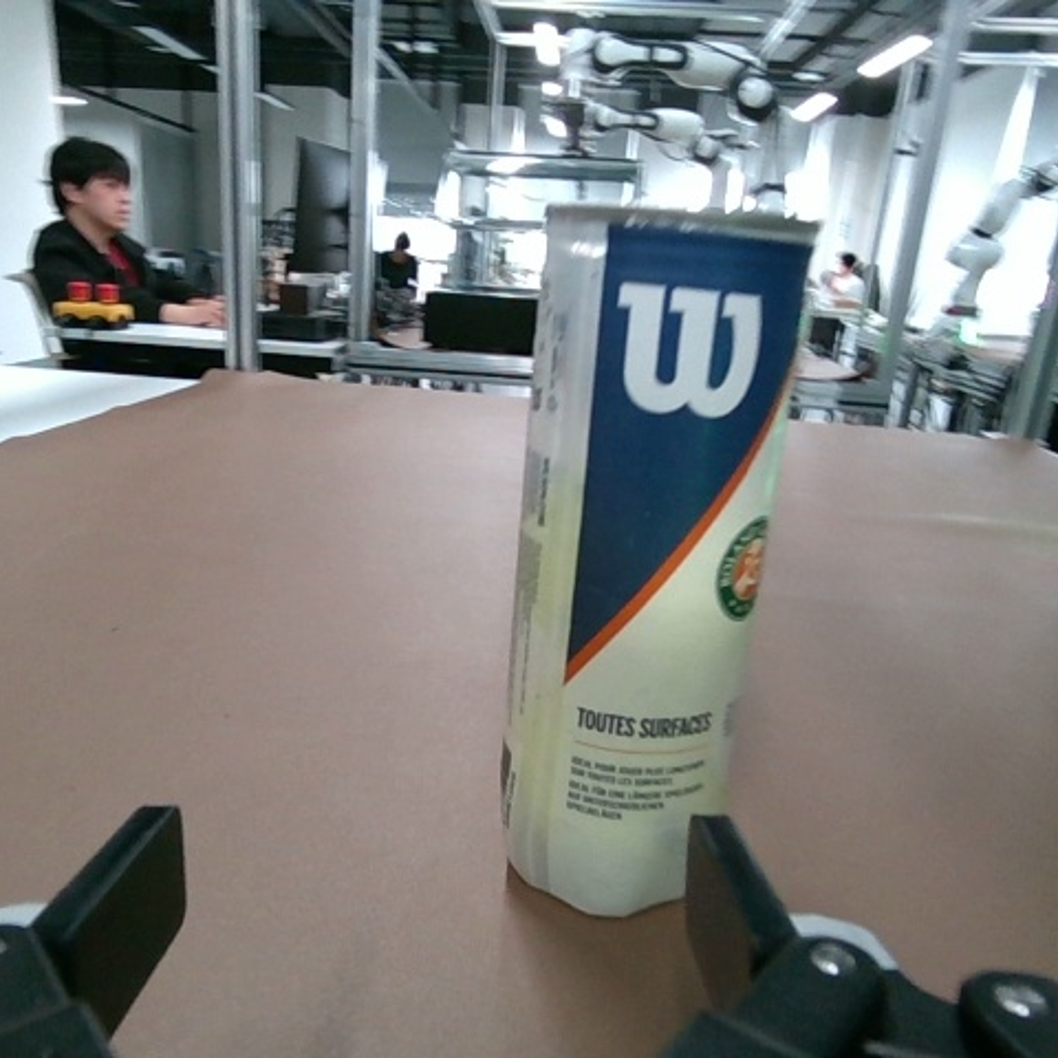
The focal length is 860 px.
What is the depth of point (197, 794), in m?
0.32
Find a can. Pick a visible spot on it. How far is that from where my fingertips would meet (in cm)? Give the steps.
Where the fingertips would meet: pixel (435, 861), depth ≈ 16.4 cm
Can: pixel (671, 309), depth ≈ 20.8 cm
Forward = object depth − fingertip depth = 20.8 − 16.4 = 4.4 cm
Right of the fingertips ≈ 5.5 cm
Down from the fingertips ≈ -11.8 cm
Distance = √(forward² + right² + down²) = √(4.4² + 5.5² + (-11.8)²) = 13.7 cm
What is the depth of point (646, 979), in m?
0.25
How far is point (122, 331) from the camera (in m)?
1.94
